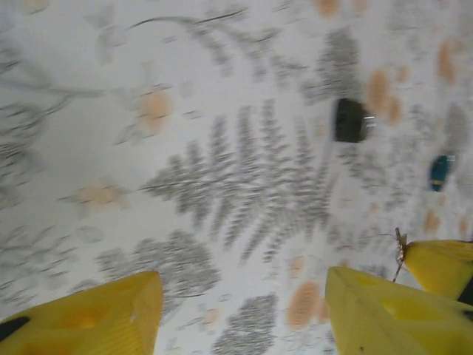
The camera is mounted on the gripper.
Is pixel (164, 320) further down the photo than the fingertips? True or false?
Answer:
true
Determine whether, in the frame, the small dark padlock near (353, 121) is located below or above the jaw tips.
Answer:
above
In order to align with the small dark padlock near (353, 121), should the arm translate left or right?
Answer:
right
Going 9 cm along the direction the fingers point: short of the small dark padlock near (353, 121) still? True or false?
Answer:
true
